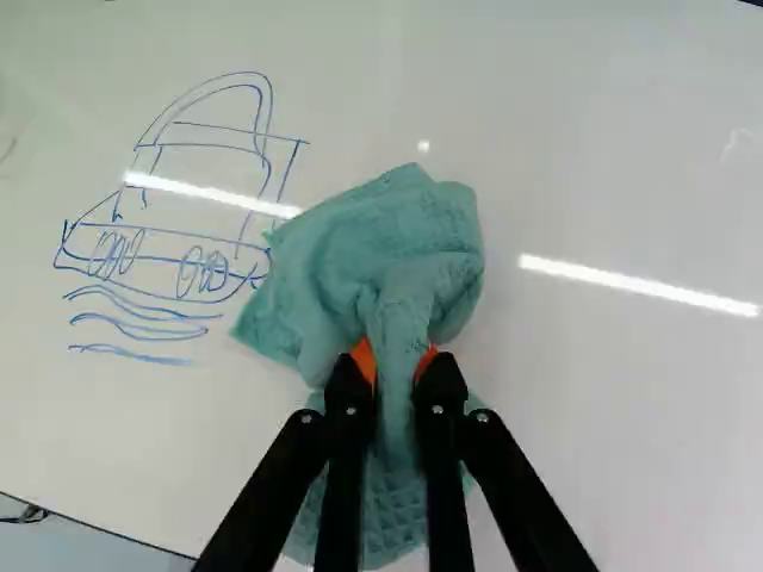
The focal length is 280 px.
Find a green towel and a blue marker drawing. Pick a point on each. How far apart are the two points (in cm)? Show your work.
Green towel: at (314, 304), depth ≈ 16.6 cm
Blue marker drawing: at (152, 255), depth ≈ 22.3 cm
Difference across the image ≈ 15.0 cm
Depth difference = 22.3 − 16.6 = 5.7 cm
Straight-line distance = √(difference across the image² + depth difference²) = √(15.0² + 5.7²) = 16.0 cm
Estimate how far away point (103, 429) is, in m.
0.197
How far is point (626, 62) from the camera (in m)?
0.258
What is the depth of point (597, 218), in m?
0.227
